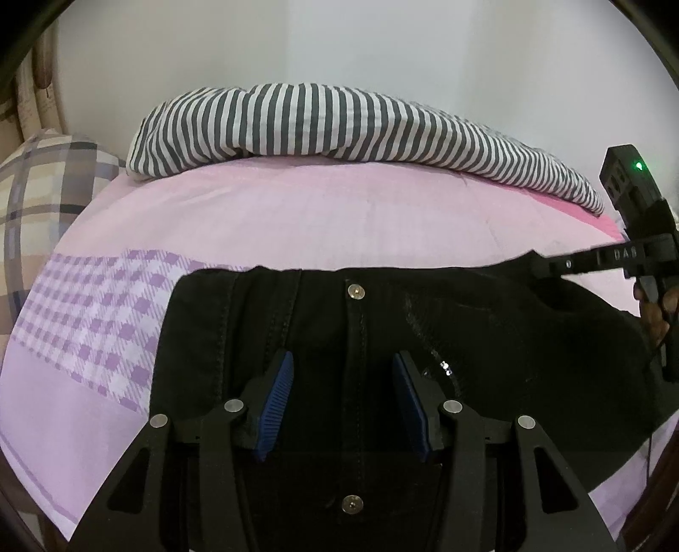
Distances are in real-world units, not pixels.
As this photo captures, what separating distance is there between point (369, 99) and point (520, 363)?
0.335 m

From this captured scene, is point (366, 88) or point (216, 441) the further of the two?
point (366, 88)

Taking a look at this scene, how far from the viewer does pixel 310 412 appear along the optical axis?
107 mm

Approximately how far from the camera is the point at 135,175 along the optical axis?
0.272 metres

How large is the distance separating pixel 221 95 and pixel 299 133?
12.8 centimetres

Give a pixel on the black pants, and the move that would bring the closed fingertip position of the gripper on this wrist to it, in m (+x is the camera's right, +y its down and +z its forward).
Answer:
[488, 340], offset (0.086, -0.004, 0.001)

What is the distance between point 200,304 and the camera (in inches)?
5.18

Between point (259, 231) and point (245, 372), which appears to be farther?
point (259, 231)

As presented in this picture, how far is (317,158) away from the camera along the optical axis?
12.48 inches

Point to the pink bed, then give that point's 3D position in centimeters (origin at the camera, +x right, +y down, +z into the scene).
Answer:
(297, 212), at (-4.2, -7.2, 24.7)

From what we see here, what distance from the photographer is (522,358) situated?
126mm

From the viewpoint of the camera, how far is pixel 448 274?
16.0 cm

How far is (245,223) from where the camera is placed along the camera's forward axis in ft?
0.759

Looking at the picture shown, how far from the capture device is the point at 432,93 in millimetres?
375

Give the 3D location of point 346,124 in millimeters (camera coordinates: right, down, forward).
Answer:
(8, -197, 276)

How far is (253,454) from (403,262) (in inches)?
7.46

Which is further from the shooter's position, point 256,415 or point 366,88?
point 366,88

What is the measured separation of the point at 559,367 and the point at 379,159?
32.0 centimetres

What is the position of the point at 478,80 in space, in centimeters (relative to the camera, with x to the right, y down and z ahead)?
(26.8, -40.0, 33.7)
